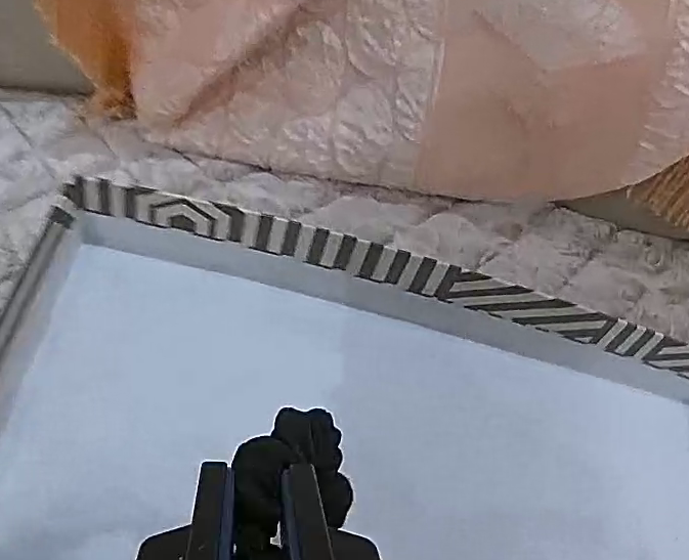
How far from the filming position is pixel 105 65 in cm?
27.6

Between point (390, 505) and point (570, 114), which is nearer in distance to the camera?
point (390, 505)

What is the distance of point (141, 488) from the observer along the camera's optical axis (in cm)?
19.0

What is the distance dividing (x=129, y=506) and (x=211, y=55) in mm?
187

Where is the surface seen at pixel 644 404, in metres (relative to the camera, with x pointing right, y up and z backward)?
(0.140, -0.053, -0.264)

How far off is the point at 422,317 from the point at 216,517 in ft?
0.55

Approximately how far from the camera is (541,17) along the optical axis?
0.24 meters

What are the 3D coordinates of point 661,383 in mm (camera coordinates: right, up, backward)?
(148, -44, -264)

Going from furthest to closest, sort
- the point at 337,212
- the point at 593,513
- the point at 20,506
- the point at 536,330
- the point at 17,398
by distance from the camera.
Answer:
the point at 337,212 > the point at 536,330 > the point at 593,513 > the point at 17,398 > the point at 20,506

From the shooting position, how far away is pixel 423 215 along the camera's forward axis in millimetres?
303

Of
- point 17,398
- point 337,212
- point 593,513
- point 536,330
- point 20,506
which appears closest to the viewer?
point 20,506

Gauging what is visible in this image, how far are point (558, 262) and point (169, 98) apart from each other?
0.20 metres

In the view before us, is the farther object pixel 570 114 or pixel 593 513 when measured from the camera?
pixel 570 114

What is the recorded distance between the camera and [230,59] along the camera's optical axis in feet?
0.85

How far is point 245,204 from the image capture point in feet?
0.93

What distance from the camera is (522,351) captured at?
0.26m

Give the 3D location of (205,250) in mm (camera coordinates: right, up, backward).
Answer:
(-53, 12, -238)

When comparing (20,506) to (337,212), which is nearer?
(20,506)

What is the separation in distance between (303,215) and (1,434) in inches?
6.26

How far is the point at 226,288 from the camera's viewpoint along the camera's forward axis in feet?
0.80

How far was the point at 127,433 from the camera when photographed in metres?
0.20

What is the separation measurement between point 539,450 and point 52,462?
0.593 feet

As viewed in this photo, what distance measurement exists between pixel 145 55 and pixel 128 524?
8.02 inches
